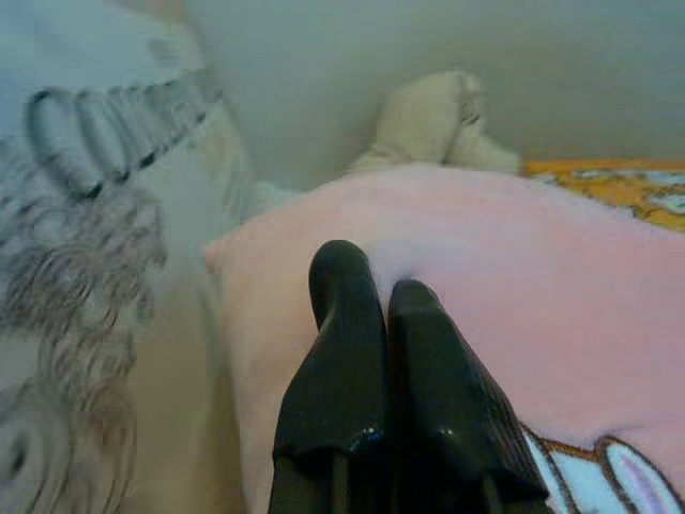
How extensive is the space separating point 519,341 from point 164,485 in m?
0.21

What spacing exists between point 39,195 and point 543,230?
22.0cm

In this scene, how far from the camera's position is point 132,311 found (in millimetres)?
246

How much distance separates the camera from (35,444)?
0.512ft

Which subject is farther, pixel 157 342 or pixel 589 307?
pixel 157 342

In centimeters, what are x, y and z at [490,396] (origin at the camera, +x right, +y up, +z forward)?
(2.0, -2.0, 6.2)

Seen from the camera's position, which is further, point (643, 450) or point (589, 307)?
point (589, 307)

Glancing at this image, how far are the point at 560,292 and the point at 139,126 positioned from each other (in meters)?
0.34

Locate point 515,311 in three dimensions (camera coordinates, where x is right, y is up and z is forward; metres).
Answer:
(0.048, -0.015, 0.123)

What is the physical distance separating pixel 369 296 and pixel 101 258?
202 millimetres

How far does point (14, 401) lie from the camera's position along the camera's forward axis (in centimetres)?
15.2

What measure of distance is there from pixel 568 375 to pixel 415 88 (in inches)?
41.22

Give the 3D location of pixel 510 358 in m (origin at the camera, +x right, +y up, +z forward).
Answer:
(0.041, -0.025, 0.110)

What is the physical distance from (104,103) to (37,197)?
13.3 centimetres

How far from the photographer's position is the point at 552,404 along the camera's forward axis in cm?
10.3

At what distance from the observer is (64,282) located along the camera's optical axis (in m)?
0.20

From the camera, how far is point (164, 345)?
10.62 inches

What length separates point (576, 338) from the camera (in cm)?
12.0

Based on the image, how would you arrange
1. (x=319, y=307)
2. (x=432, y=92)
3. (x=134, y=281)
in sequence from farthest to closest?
(x=432, y=92) → (x=134, y=281) → (x=319, y=307)

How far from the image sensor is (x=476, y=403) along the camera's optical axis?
2.38 inches

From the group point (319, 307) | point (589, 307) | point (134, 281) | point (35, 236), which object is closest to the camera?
point (319, 307)

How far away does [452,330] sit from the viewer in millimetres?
73
